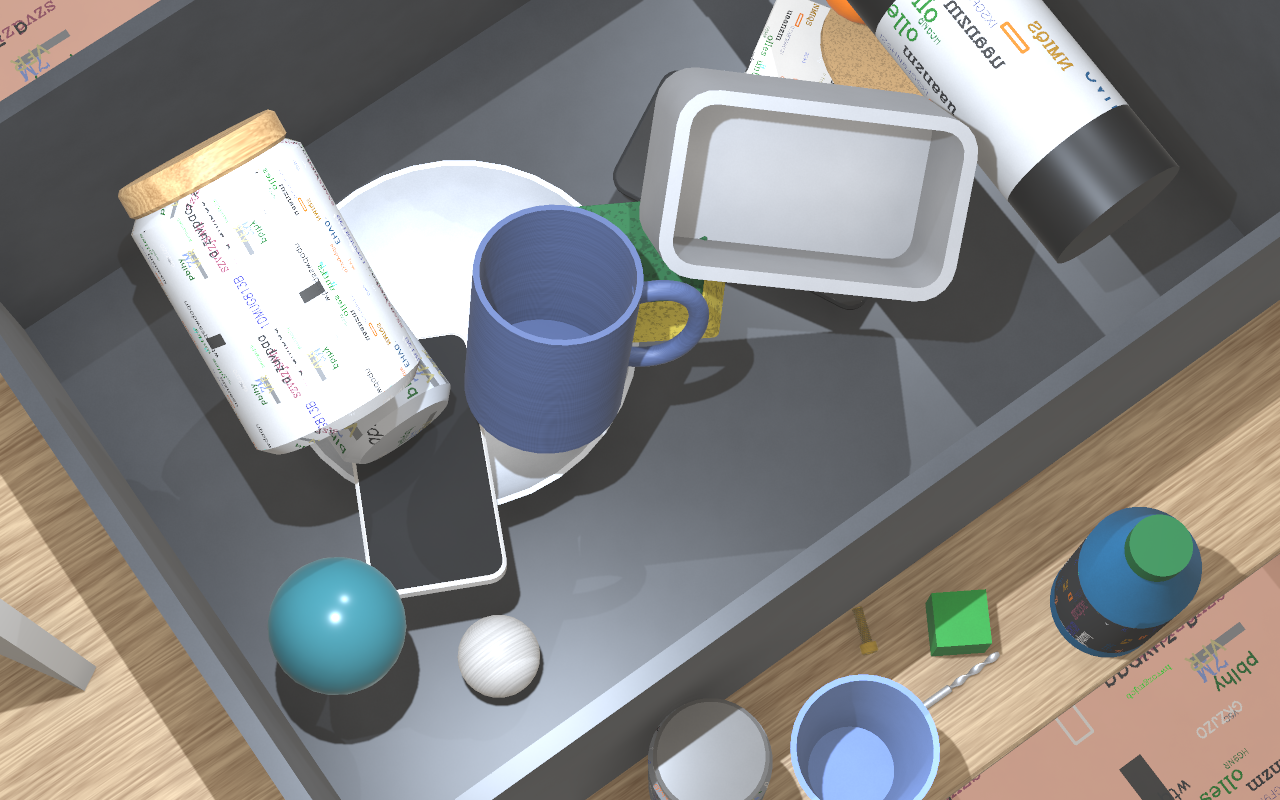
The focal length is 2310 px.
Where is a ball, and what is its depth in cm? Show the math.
Location: (336, 625)
Opposite edges: (267, 626), (405, 626)
Size in pixels = 405 - 267 = 138 px
Physical size ≈ 6.6 cm
Depth = focal length * physical size / size in pixels = 2310 * 6.6 / 138 = 110.5 cm
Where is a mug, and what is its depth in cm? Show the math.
Location: (561, 298)
Opposite edges: (478, 247), (622, 391)
Size in pixels = sqrt((622 - 478)^2 + (391 - 247)^2) = 204 px
Physical size ≈ 10.1 cm
Depth = focal length * physical size / size in pixels = 2310 * 10.1 / 204 = 114.4 cm
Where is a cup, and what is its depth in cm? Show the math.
Location: (864, 742)
Opposite edges: (791, 736), (937, 736)
Size in pixels = 937 - 791 = 146 px
Physical size ≈ 7.1 cm
Depth = focal length * physical size / size in pixels = 2310 * 7.1 / 146 = 112.3 cm
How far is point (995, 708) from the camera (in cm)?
121.6
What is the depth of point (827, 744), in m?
1.207
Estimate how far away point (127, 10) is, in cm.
234.7
